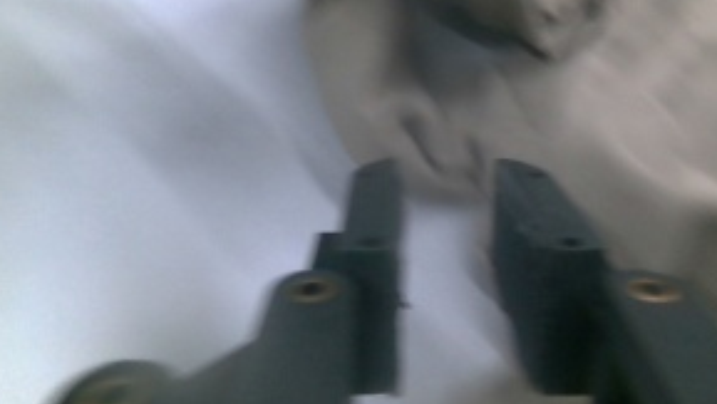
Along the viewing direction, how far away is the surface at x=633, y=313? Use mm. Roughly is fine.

64 mm

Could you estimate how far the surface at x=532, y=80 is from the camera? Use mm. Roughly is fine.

185 mm

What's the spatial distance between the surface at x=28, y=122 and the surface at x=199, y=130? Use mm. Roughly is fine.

65 mm

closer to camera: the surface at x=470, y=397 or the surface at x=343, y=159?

The surface at x=470, y=397

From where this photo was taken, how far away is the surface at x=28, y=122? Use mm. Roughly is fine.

200 mm

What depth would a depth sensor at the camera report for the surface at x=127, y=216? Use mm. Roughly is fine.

168 mm

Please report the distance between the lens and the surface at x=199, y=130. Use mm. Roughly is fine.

188 mm

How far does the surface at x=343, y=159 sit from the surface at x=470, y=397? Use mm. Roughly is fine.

80 mm

